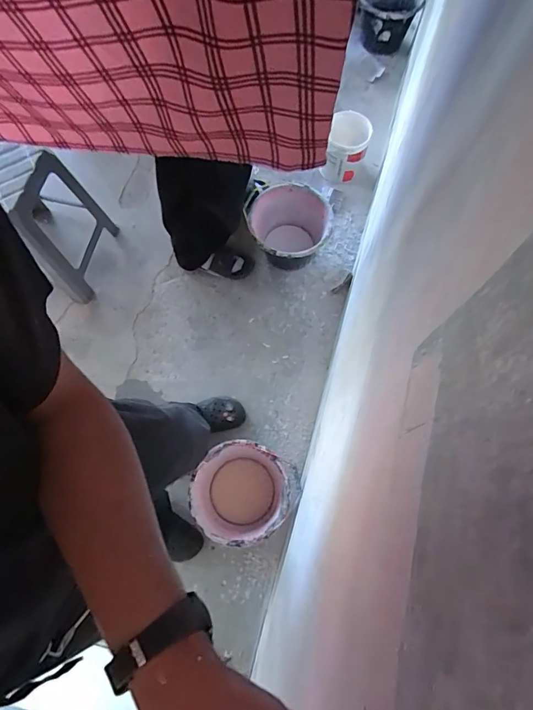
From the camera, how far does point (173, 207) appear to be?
47.13 inches

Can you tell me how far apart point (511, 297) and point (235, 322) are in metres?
1.354

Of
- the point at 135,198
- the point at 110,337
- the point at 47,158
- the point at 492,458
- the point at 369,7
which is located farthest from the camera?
the point at 369,7

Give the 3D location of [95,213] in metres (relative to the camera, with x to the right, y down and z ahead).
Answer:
(-0.660, -0.545, 1.601)

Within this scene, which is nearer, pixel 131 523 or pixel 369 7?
pixel 131 523

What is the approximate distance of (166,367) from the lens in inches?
60.09

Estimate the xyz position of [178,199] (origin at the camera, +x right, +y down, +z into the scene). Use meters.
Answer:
(-0.240, -0.423, 1.127)

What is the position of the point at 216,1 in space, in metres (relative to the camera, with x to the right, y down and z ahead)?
(-0.051, -0.358, 0.419)

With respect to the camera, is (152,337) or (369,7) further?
(369,7)

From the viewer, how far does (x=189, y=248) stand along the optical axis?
58.06 inches

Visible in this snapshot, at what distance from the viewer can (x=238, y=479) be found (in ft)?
4.440

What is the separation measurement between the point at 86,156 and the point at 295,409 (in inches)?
50.82

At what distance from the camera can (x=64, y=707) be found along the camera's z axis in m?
0.902

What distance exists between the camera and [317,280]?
1.615 m

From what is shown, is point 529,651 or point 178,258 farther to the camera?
point 178,258

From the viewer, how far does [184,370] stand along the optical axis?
1527 mm

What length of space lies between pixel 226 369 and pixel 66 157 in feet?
3.430

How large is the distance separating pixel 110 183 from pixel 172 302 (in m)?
0.597

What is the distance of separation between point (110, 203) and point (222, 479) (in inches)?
46.02

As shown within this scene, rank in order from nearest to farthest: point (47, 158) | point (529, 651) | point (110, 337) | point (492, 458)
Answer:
point (529, 651) → point (492, 458) → point (47, 158) → point (110, 337)

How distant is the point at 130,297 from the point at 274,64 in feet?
4.117

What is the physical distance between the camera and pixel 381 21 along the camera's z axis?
6.694 feet

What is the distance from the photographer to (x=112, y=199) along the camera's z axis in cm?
170.1
